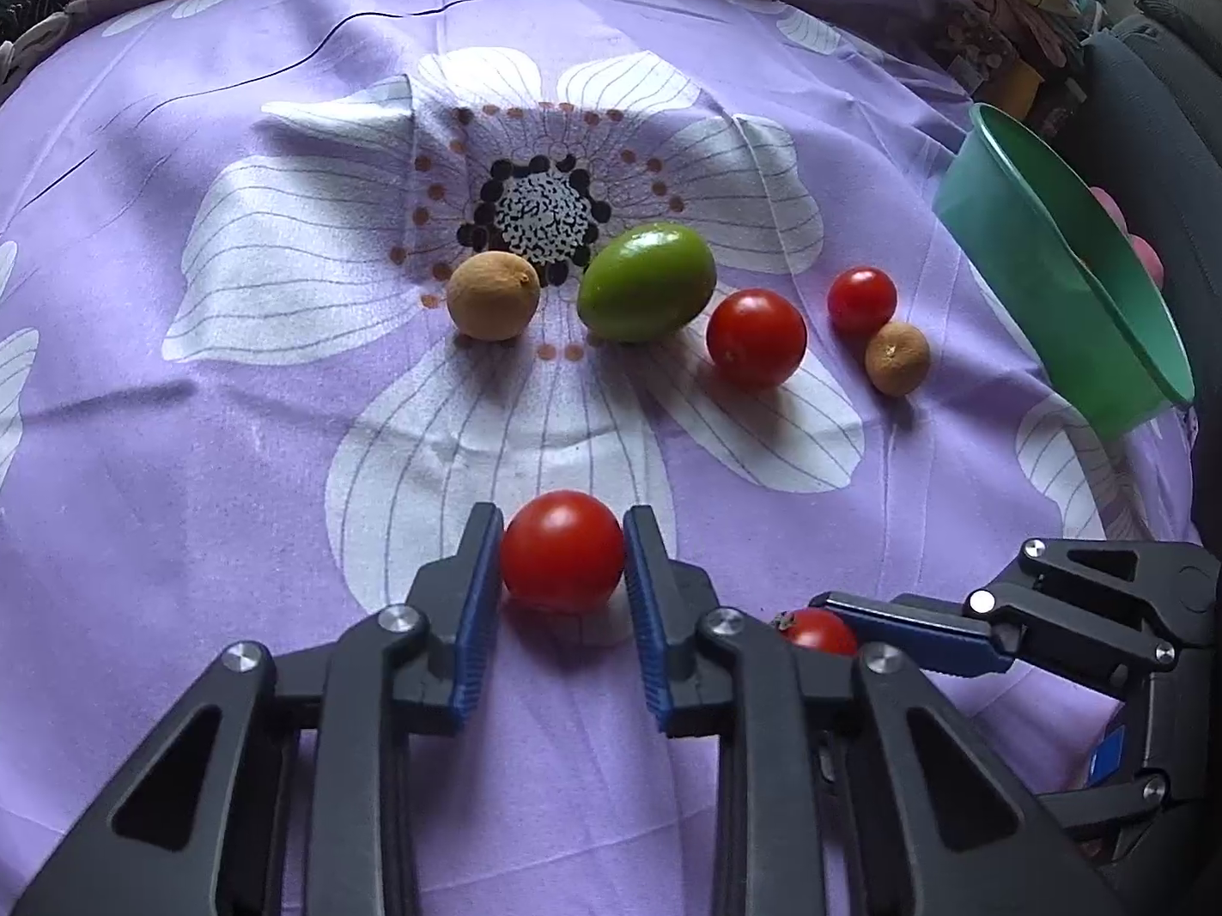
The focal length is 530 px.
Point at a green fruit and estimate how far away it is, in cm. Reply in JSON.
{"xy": [652, 278], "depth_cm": 14.4}
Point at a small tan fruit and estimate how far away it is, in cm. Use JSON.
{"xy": [494, 290], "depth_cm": 13.8}
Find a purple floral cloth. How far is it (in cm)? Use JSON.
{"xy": [189, 406], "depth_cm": 9.5}
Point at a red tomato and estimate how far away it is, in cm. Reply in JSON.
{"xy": [566, 546], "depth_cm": 10.4}
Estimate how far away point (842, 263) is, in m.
0.193
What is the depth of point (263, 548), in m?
0.090
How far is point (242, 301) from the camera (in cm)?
11.3
